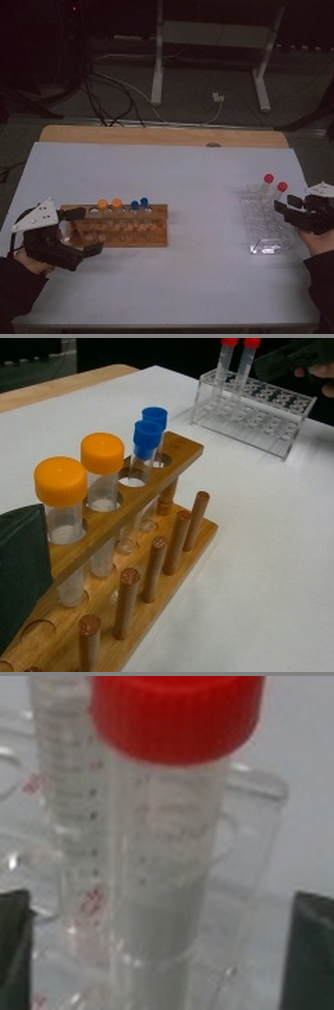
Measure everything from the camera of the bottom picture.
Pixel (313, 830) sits 24.1 centimeters from the camera.
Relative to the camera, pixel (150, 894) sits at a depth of 11.0 centimeters.
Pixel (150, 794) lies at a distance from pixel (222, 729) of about 1.4 centimeters.
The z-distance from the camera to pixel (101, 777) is 13.3 centimeters.
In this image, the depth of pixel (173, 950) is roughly 12.2 centimeters.
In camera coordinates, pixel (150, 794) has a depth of 9.2 centimeters.
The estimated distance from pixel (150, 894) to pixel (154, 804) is 2.1 centimeters.
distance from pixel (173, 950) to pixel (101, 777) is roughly 3.5 centimeters
